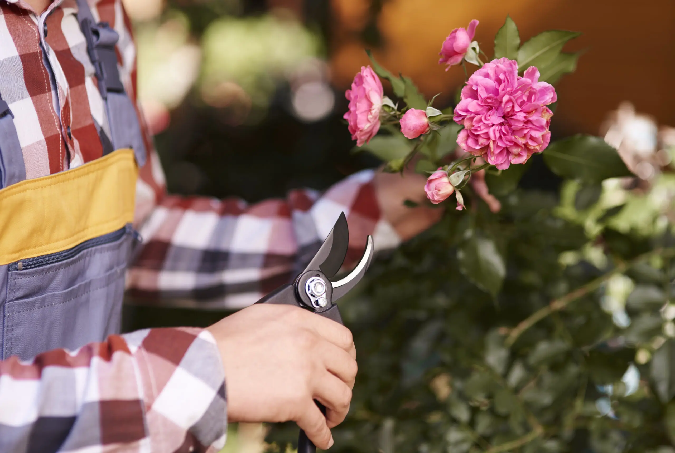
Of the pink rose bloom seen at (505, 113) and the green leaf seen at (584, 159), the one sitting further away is the green leaf.
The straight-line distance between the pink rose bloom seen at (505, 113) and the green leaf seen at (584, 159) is 7 inches.
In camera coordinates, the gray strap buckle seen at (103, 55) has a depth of 38 inches.
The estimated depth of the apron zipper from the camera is 33 inches.
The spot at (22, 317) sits 32 inches from the camera.
